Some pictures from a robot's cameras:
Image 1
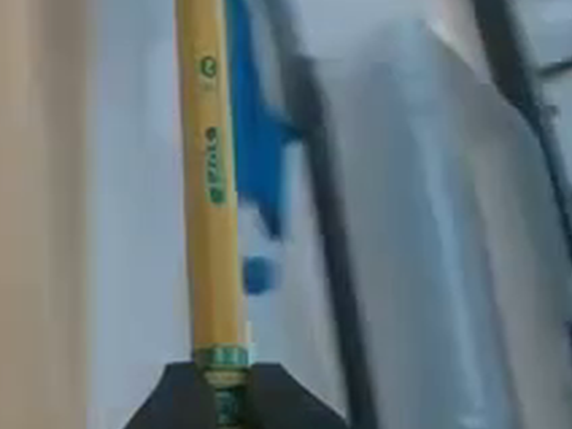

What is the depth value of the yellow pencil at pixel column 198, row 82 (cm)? 11
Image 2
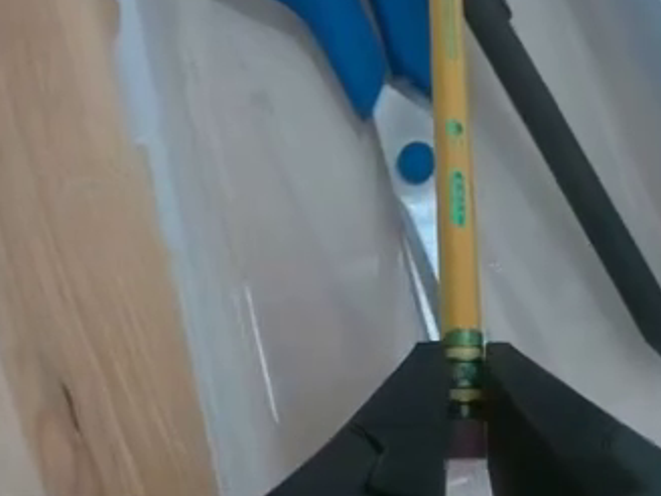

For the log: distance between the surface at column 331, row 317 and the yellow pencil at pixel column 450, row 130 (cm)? 6
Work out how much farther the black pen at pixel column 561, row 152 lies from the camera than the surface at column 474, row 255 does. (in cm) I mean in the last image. 5
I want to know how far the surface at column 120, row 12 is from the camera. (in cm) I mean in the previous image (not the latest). 24
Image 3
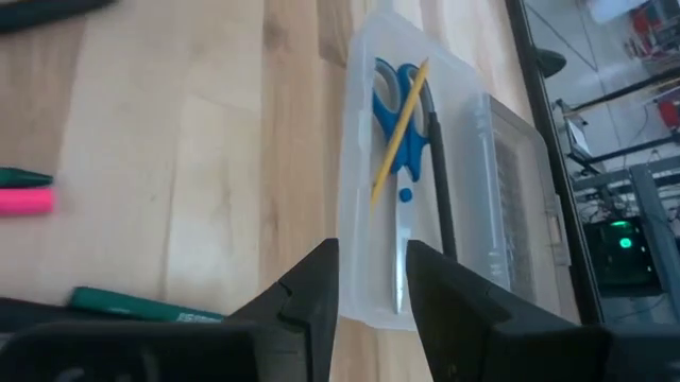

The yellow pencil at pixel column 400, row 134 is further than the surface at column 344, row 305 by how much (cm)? 7
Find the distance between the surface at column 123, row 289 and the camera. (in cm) 14
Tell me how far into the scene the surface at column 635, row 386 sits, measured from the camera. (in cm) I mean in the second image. 16
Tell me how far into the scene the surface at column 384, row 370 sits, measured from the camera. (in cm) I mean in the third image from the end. 28
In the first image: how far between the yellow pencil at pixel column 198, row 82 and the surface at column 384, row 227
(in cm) 19
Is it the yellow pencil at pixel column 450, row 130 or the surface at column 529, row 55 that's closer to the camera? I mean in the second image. yellow pencil at pixel column 450, row 130
